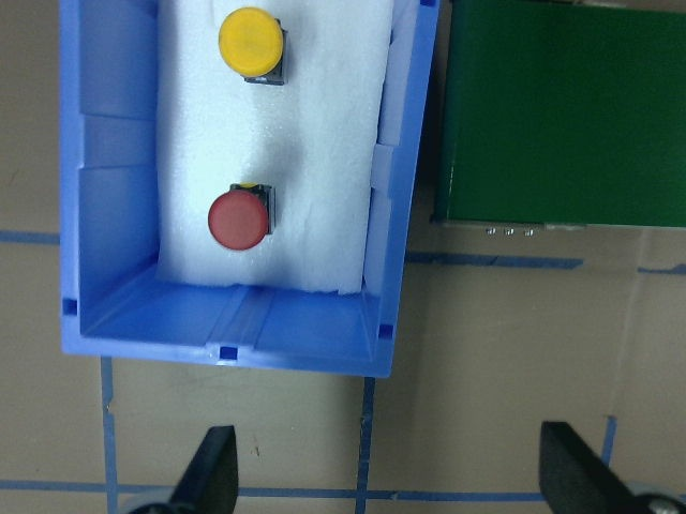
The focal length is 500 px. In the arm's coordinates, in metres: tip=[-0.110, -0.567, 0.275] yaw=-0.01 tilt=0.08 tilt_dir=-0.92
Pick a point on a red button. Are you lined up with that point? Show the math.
Red button: at (239, 218)
Where the gripper would land: (349, 277)
Offset right in the image ≈ -0.072 m
Offset up in the image ≈ 0.056 m
Image right, in the arm's axes = (cos(yaw), sin(yaw)) = (cos(-0.01), sin(-0.01)) = (1.000, -0.010)
Image up, in the arm's axes = (-sin(yaw), cos(yaw)) = (0.010, 1.000)
Move = offset right * image right + offset up * image up = -0.072 * (1.000, -0.010) + 0.056 * (0.010, 1.000) = (-0.071, 0.057) m
Target = tip + move = (-0.110, -0.567) + (-0.071, 0.057) = (-0.181, -0.510) m
Distance to move = sqrt((-0.071)^2 + 0.057^2) = 0.091 m
Lined up (within 0.02 m)? 0.091 >= 0.02, so no
